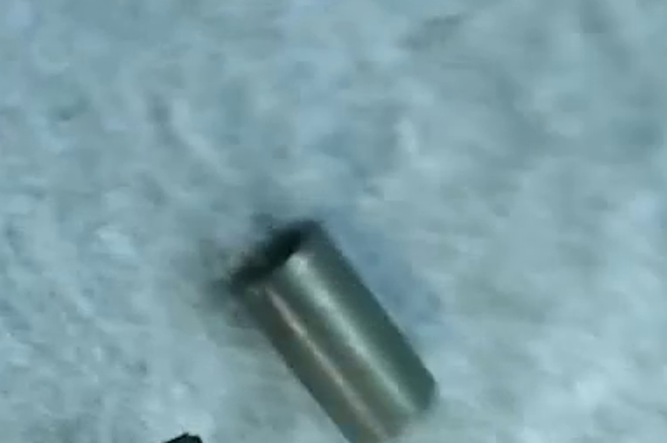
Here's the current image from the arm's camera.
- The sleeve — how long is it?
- 38 millimeters, roughly.
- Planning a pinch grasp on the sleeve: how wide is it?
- Approximately 18 millimeters.
